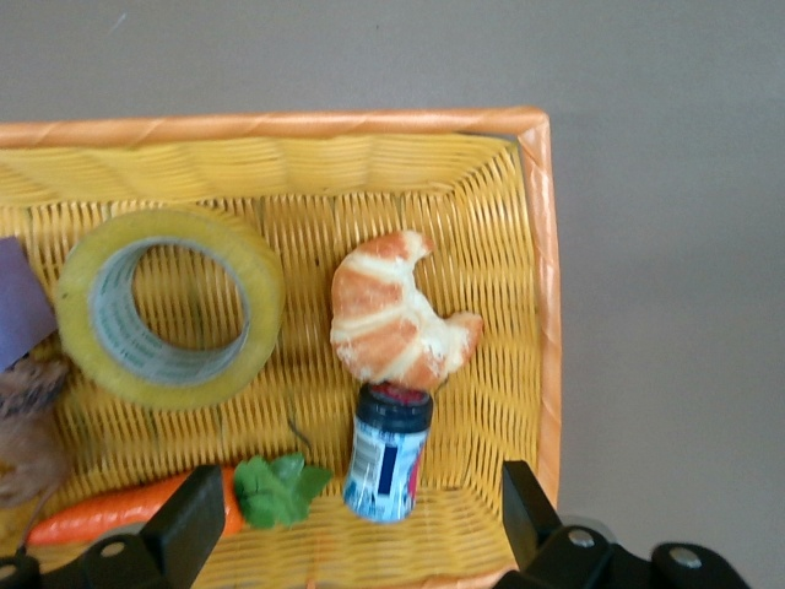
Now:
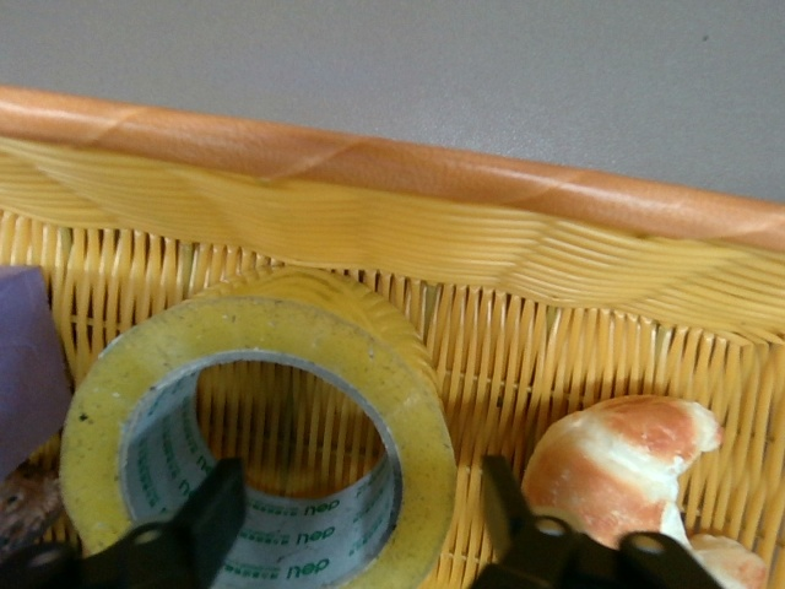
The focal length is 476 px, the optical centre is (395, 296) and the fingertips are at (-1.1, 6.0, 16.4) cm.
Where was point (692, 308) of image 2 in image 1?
[394, 178]
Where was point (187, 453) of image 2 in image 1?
[133, 328]
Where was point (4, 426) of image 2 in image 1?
[19, 323]
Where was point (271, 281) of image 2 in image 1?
[155, 209]
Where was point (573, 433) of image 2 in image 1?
[346, 261]
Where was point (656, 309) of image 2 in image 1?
[383, 185]
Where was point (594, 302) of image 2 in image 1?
[348, 188]
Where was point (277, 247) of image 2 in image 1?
[158, 192]
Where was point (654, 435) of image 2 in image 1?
[382, 248]
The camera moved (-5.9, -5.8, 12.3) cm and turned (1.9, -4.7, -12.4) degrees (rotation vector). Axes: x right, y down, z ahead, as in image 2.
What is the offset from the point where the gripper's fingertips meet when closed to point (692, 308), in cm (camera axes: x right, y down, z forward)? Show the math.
Same point in image 1: (394, 178)
Lens distortion: small
Corrected for the turn = (394, 178) rotated by (-1.9, 4.7, 12.4) degrees = (456, 201)
Shift in x = 456 - 692 = -236 px
Pixels from centre = 456 - 395 = 61 px
Depth = (focal length * move right - pixels from centre * move ahead) / shift = (476 * (-5.9) - 61 * 12.3) / (-236) = (-2808.4 - 750.3) / (-236) = -3558.7 / (-236) = 15.1 cm
Right of the camera = (x - centre x) * depth / focal length = (692 - 395) * 15.1 / 476 = 9.4 cm
Down from the camera = (y - centre y) * depth / focal length = (308 - 296) * 15.1 / 476 = 0.4 cm
Offset = (right, down, depth) - fingertips = (9.4, 0.4, 15.1) - (-1.1, 6.0, 16.4) = (10.5, -5.6, -1.3) cm
Would closing now pinch that exact spot? no
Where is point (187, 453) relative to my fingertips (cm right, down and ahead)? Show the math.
Same point in image 1: (133, 328)
Lens distortion: small
Corrected for the turn = (133, 328) rotated by (-1.9, 4.7, 12.4) degrees = (179, 291)
Shift in y = 291 - 453 = -162 px
Pixels from centre = 291 - 296 = -5 px
Depth = (focal length * move down - pixels from centre * move ahead) / shift = (476 * (-5.8) - (-5) * 12.3) / (-162) = (-2760.8 - (-61.5)) / (-162) = -2699.3 / (-162) = 16.7 cm
Right of the camera = (x - centre x) * depth / focal length = (187 - 395) * 16.7 / 476 = -7.3 cm
Down from the camera = (y - centre y) * depth / focal length = (453 - 296) * 16.7 / 476 = 5.5 cm
Offset = (right, down, depth) - fingertips = (-7.3, 5.5, 16.7) - (-1.1, 6.0, 16.4) = (-6.2, -0.5, 0.3) cm
Would closing now pinch that exact spot? no
